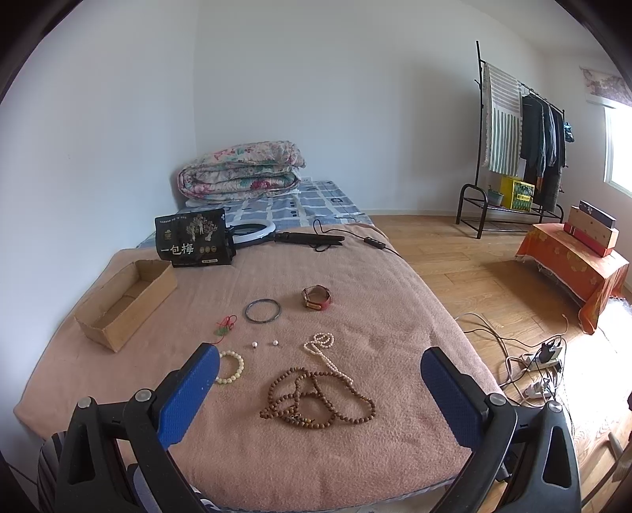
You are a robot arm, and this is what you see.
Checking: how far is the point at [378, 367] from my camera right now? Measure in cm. 33.9 centimeters
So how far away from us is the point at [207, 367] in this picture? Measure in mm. 96 millimeters
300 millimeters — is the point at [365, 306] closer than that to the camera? no
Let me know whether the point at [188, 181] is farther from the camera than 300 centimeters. no
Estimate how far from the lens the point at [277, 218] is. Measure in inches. 38.3 inches
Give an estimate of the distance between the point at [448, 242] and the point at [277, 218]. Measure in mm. 1210 millimeters
